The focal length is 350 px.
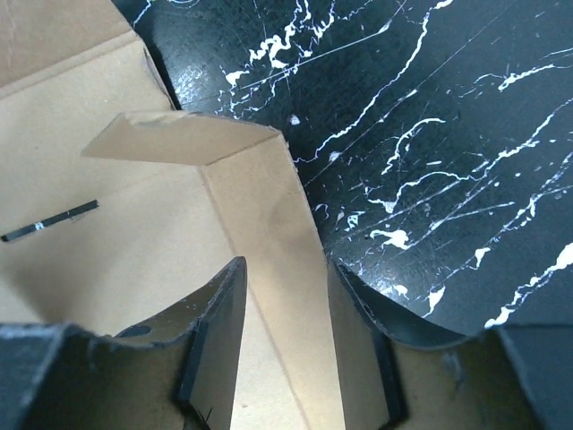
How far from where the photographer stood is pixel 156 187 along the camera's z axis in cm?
18.3

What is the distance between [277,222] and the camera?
0.186 m

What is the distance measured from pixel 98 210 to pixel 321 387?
16.1 cm

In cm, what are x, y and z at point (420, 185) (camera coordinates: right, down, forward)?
(6.8, -1.7, 18.3)

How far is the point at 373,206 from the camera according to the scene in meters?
0.185

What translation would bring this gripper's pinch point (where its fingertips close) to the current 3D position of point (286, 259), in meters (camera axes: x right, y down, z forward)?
(0.000, 0.003, 0.041)

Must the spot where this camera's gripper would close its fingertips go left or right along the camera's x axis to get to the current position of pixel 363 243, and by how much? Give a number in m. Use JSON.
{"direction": "right", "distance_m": 0.042}

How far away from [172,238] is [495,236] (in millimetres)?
174

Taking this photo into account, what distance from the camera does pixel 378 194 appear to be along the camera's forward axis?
18.4 centimetres

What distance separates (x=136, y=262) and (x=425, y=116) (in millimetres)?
171

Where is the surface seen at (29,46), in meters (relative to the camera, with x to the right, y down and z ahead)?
(-0.127, -0.084, 0.170)

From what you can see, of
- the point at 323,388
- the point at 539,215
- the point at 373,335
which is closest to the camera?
the point at 373,335

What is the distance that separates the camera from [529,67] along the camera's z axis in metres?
0.170

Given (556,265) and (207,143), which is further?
(556,265)

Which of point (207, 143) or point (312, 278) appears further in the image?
point (312, 278)

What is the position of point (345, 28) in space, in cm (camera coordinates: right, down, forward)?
(2.6, -9.2, 16.7)

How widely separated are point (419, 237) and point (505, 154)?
61 millimetres

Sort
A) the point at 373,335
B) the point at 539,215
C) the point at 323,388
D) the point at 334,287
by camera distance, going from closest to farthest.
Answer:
the point at 373,335 < the point at 334,287 < the point at 539,215 < the point at 323,388

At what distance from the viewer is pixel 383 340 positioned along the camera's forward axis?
2.53 inches

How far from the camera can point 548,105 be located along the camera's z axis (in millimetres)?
174

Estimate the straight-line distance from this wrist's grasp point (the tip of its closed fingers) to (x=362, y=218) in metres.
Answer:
0.058

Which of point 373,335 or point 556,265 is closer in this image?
point 373,335

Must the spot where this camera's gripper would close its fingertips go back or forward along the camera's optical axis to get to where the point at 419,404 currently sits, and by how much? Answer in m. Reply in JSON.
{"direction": "back", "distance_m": 0.097}

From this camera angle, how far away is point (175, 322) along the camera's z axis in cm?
8.1

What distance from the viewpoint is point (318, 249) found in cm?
18.9

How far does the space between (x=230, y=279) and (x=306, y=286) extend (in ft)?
0.280

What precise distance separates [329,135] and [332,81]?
2.6 cm
